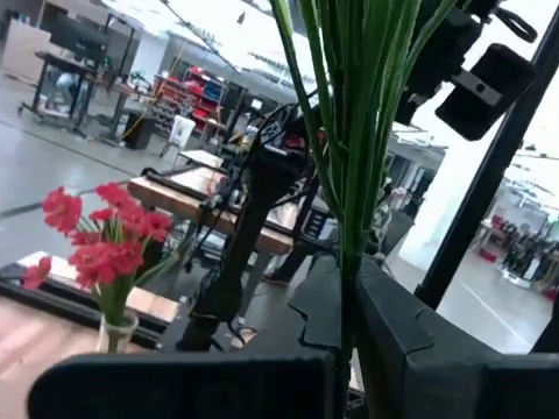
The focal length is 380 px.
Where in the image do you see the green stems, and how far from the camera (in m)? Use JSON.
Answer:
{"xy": [341, 139], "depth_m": 0.105}

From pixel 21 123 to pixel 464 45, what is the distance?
543.8 centimetres

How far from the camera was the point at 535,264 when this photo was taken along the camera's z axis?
14.989ft

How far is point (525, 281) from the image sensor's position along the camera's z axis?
15.140ft

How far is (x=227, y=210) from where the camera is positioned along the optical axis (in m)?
1.786

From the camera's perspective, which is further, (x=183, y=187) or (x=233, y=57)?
(x=233, y=57)

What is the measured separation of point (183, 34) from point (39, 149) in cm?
222.9

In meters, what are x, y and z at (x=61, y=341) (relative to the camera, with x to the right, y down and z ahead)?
(-0.356, 0.217, 0.649)

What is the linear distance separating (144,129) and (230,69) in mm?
1403

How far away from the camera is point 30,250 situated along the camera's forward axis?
2408 millimetres

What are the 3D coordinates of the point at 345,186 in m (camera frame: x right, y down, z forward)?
(0.019, -0.006, 0.107)

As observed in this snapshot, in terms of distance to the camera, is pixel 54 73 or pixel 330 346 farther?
pixel 54 73

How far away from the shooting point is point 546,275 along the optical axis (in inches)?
177.43

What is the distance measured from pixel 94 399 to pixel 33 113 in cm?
607.7

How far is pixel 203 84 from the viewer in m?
5.113

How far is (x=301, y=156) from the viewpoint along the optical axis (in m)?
0.623

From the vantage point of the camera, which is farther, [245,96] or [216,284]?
[245,96]

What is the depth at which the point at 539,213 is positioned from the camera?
4.515m
